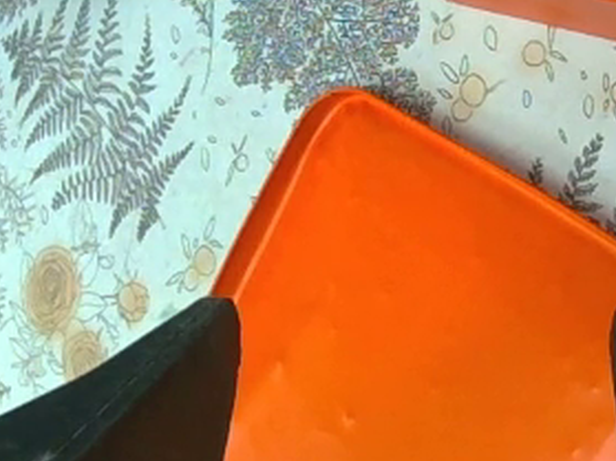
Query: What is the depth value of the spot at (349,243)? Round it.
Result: I'd say 33 cm.
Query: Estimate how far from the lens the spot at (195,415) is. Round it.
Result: Close to 13 cm.
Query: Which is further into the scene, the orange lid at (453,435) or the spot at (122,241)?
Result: My answer is the spot at (122,241).
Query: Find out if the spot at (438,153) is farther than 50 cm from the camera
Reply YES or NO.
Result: NO
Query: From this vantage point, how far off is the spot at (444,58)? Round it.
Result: About 32 cm from the camera.
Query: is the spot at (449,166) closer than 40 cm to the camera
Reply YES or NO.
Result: YES
